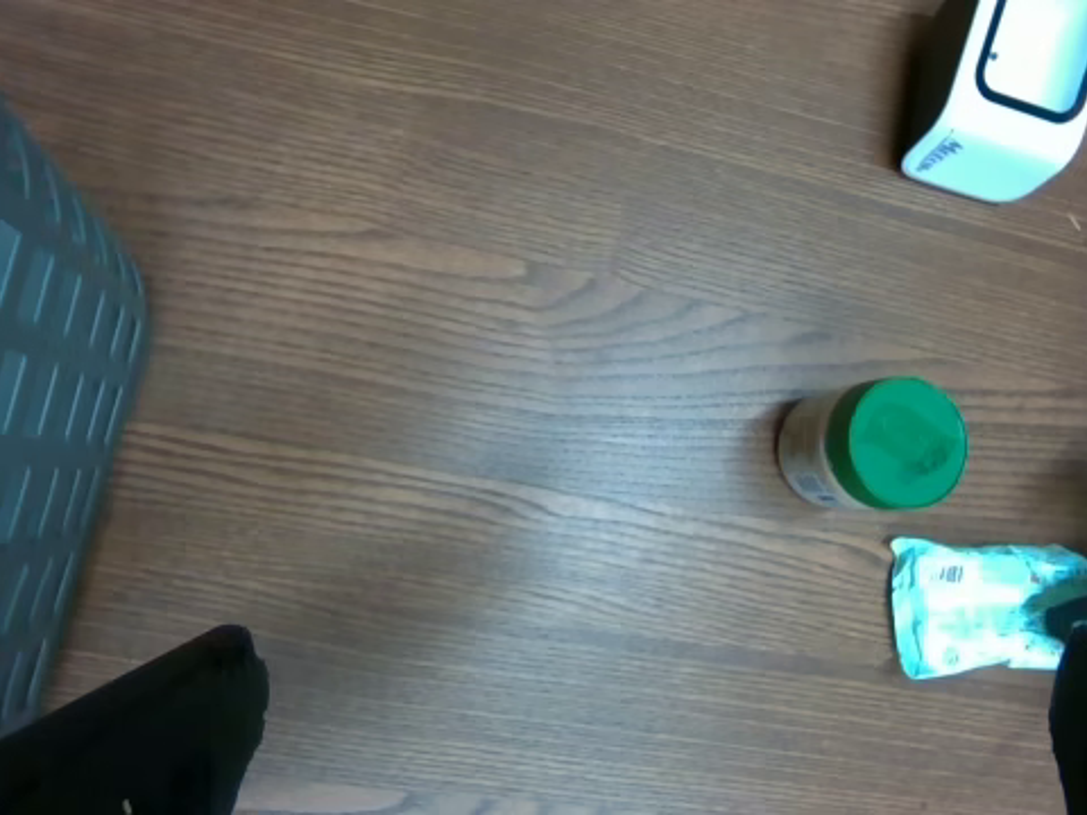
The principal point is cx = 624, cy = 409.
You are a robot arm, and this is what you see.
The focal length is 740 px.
[request] Where would the jar be in the camera's coordinate system (x right, y down, z forward)? Give x, y, z in millimeters.
[reply] (120, 13, 353)
